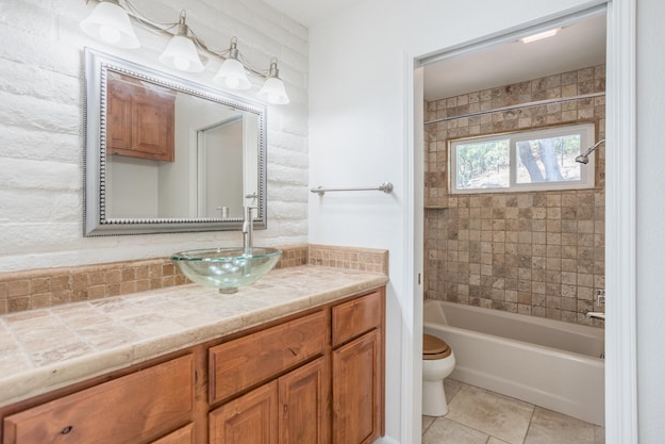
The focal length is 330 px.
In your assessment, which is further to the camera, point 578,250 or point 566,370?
point 578,250

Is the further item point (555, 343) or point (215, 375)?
point (555, 343)

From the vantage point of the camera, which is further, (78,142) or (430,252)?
(430,252)

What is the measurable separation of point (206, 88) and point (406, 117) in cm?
95

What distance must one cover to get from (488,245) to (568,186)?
776mm

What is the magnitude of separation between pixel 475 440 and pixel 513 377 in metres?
0.64

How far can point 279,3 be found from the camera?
1.78m

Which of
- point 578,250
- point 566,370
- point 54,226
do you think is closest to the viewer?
point 54,226

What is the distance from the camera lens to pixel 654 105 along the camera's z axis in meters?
1.12

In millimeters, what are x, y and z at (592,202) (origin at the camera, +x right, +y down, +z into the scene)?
(2005, -149, 2555)

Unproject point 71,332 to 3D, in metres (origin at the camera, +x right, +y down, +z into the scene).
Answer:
(-0.67, 0.28, 0.85)

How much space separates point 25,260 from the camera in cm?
106

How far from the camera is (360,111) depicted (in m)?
1.80

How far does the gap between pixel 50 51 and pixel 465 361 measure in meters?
2.88

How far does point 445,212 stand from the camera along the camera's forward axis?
3.28 m

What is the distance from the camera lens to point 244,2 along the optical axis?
5.48 feet

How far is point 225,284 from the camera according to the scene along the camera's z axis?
1.19 metres

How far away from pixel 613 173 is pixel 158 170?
1743 millimetres

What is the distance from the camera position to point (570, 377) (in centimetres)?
208

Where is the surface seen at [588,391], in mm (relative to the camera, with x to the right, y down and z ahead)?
(1567, 1033, 2026)

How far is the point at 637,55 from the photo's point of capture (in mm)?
1131

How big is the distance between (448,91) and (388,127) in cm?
170

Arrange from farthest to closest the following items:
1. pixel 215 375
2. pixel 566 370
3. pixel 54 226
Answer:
pixel 566 370 > pixel 54 226 > pixel 215 375
